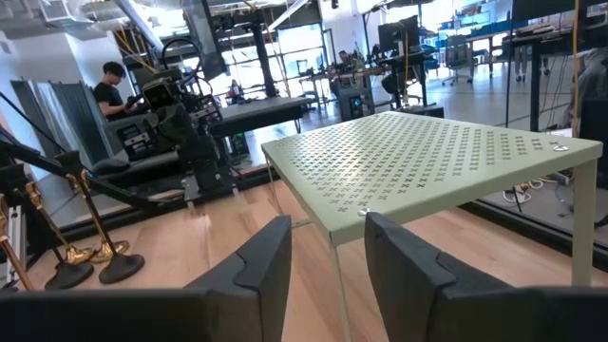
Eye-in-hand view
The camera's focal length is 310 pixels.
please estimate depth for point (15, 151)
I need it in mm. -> 590 mm
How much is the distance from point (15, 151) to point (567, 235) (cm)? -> 90.0 cm
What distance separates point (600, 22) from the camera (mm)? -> 1863 mm
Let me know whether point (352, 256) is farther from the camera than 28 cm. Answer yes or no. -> yes
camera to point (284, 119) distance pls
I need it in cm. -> 109.5 cm
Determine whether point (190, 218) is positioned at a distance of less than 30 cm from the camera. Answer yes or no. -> no
